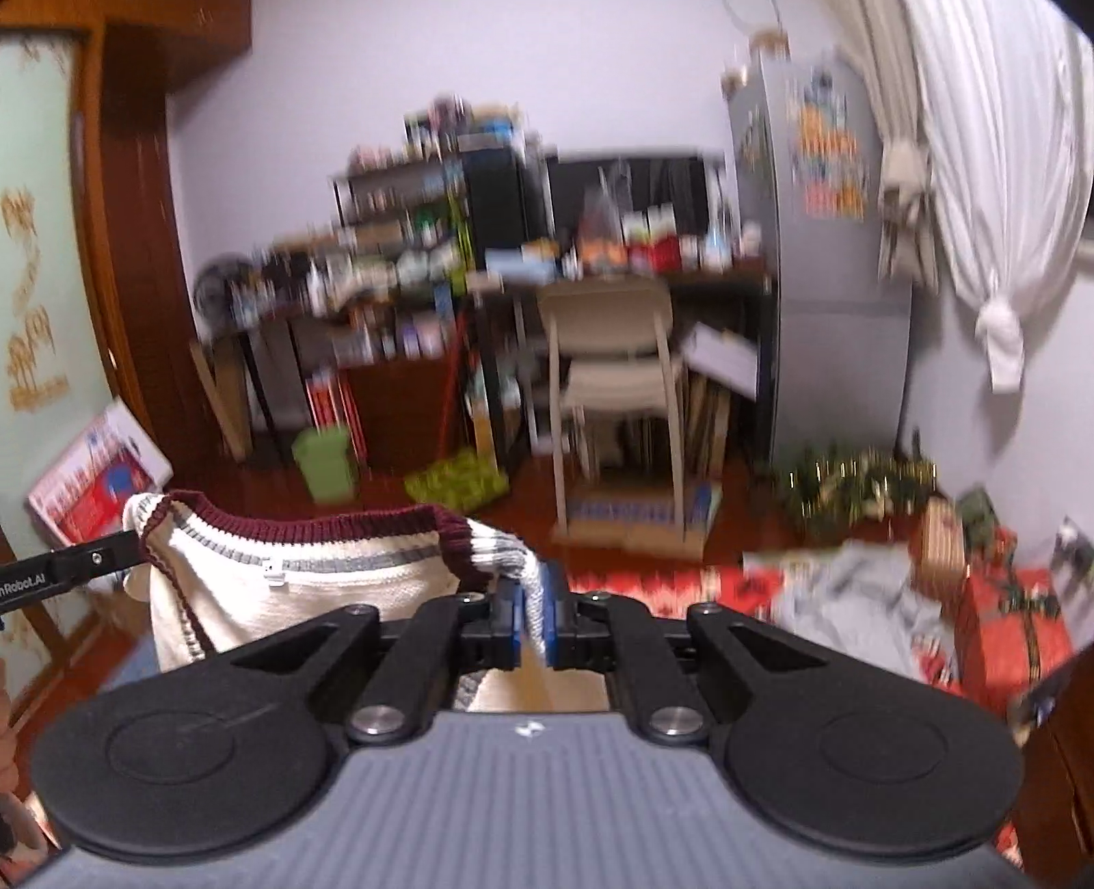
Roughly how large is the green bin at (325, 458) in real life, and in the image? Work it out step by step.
Real size ~ 30.7 cm
Opposite edges: (318, 429), (334, 503)
Size in the image = sqrt((334 - 318)**2 + (503 - 429)**2) = 76 px
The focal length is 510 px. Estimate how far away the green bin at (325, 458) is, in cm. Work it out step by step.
Depth = focal length * real size / size in the image = 510 * 30.7 / 76 = 206.0 cm
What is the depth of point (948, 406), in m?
1.198
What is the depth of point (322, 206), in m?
2.028
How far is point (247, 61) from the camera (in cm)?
173.9
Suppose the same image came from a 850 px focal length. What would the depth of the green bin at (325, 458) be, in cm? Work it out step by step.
Depth = focal length * real size / size in the image = 850 * 30.7 / 76 = 343.4 cm
